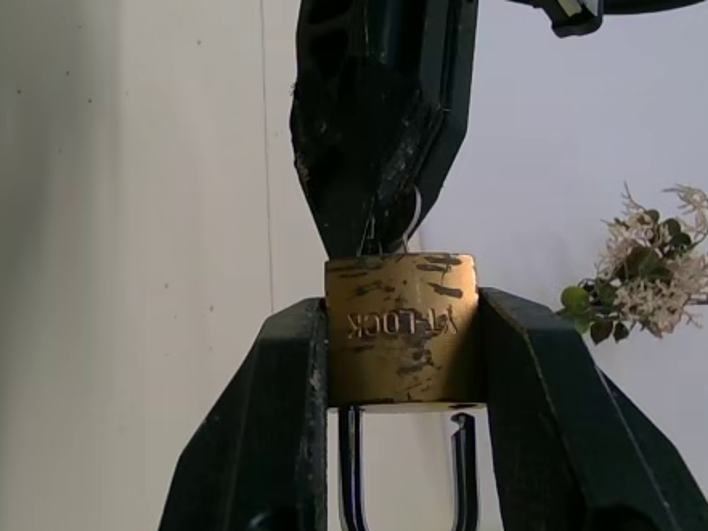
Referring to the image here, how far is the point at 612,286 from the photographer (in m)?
0.619

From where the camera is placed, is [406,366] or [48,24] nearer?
[406,366]

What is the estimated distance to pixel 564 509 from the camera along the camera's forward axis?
6.3 centimetres

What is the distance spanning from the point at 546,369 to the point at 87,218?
0.186 meters

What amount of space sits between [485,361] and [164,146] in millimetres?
213

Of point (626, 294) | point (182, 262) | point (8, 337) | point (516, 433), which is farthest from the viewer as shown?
point (626, 294)

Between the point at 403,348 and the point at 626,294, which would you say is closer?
the point at 403,348

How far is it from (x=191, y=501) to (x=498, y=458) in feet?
0.140

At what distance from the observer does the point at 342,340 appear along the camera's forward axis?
3.73 inches

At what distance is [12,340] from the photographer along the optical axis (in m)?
0.174

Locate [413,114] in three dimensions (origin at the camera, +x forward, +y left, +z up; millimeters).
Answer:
(107, -10, 25)

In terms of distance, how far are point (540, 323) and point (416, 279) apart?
0.020 m

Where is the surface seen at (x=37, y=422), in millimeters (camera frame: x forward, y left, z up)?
(178, 90, -45)

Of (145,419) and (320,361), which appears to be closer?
(320,361)

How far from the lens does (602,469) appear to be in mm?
62

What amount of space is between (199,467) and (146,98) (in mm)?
228

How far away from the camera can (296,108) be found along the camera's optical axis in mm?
116

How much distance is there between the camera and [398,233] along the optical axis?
109mm

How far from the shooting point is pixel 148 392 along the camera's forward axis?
227mm

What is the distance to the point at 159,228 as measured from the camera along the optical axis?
0.256m

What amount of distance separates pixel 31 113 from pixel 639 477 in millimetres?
200

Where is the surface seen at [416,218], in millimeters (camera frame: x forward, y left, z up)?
(112, -11, 8)

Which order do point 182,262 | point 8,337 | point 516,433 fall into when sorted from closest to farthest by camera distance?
point 516,433, point 8,337, point 182,262
